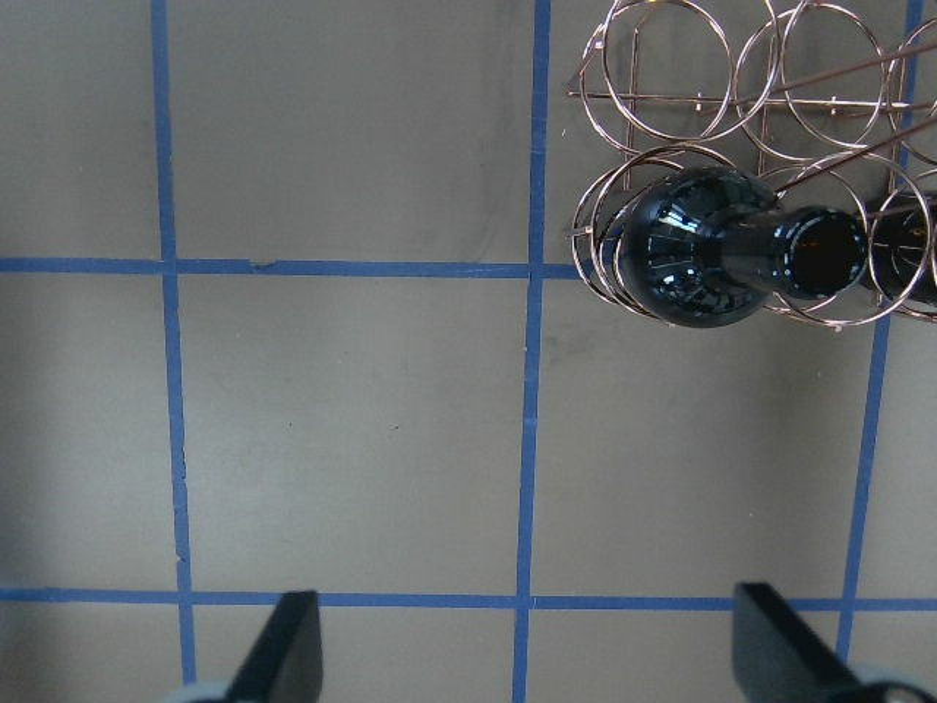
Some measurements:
### Lateral offset, tool tip to the wine seen at column 707, row 240? Tell me briefly.
Roughly 7.9 cm right for the wine seen at column 707, row 240.

### Up or down in my own frame, to aim at the wine seen at column 707, row 240? Tell me briefly.
Up, as the camera sees it.

### Along the direction of approach, how far does the wine seen at column 707, row 240 lie ahead of the tips? Tell me briefly.
11.1 cm along the approach axis.

